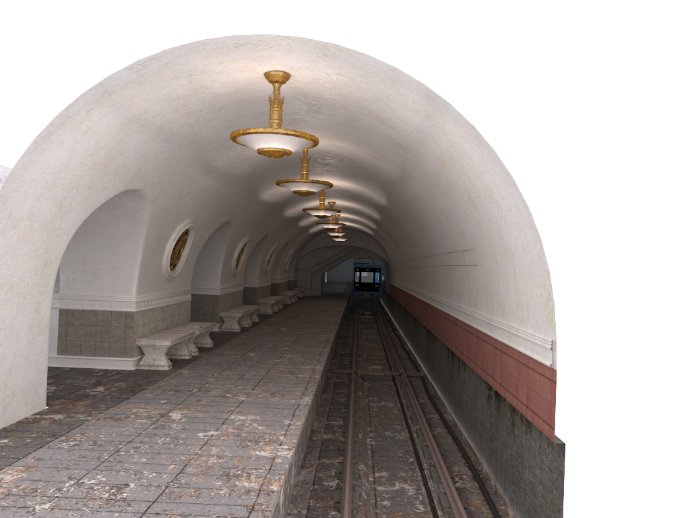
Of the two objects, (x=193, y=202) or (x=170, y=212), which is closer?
(x=170, y=212)

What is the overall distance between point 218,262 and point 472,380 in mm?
8328

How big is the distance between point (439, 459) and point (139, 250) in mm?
5788

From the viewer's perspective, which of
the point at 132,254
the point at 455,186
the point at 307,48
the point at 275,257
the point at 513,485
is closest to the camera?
the point at 307,48

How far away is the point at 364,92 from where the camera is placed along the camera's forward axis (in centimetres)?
687

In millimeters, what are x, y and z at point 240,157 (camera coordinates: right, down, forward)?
(-1862, -1802, 10618)

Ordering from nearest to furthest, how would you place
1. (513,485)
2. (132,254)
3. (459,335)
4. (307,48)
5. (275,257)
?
1. (307,48)
2. (513,485)
3. (132,254)
4. (459,335)
5. (275,257)

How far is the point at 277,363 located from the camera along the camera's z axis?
36.7 feet

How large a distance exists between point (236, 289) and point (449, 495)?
11.9 m

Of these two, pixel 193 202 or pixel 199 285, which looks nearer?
pixel 193 202

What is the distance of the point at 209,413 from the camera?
24.0 ft

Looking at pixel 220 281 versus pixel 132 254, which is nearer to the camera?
pixel 132 254

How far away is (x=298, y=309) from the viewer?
24.6m

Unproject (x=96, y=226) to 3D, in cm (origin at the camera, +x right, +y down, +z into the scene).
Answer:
(-405, -52, 973)

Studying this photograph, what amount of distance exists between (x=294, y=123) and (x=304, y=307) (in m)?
17.7

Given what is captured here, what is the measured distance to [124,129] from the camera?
6866 mm

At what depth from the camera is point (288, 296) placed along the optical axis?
28.1 m

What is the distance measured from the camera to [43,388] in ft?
23.6

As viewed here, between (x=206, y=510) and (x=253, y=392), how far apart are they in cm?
412

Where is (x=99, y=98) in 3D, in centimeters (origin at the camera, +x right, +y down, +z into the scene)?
(-244, -160, 593)

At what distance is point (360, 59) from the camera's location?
228 inches

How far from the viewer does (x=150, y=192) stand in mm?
9043

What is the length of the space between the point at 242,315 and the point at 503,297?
9.99m
